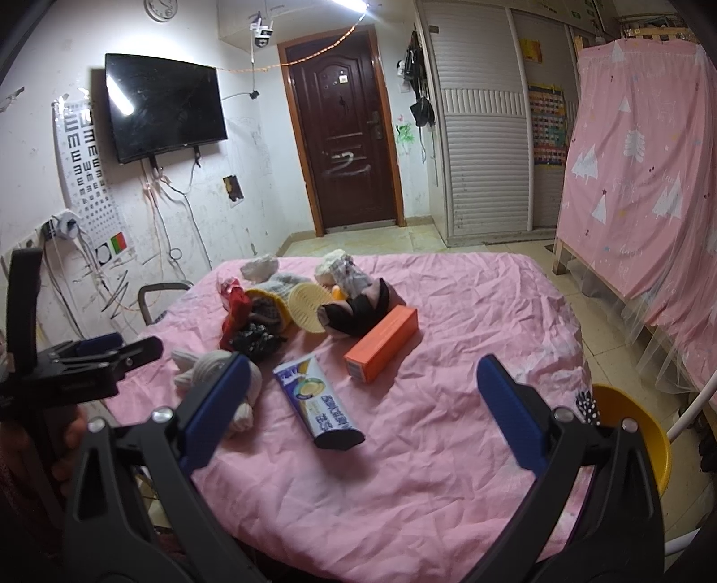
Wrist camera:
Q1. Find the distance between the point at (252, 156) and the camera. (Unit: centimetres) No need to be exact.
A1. I'd say 201cm.

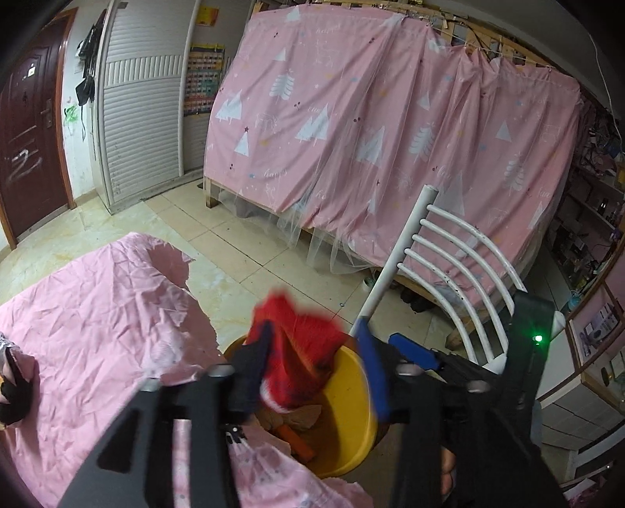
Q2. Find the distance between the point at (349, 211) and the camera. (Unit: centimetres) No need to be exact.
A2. I'd say 117cm.

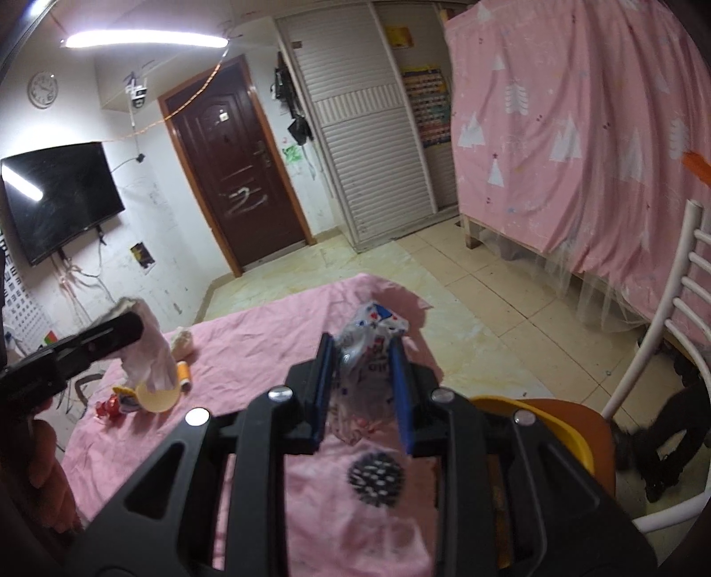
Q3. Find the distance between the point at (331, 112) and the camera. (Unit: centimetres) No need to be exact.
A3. I'd say 164cm.

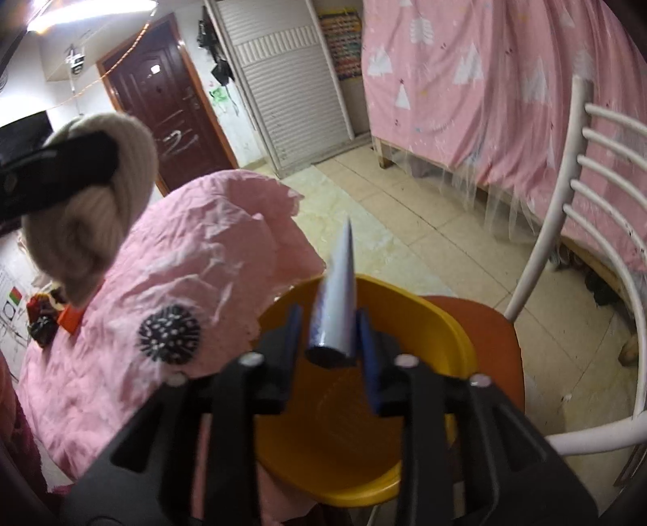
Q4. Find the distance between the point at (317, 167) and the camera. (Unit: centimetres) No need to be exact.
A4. I'd say 201cm.

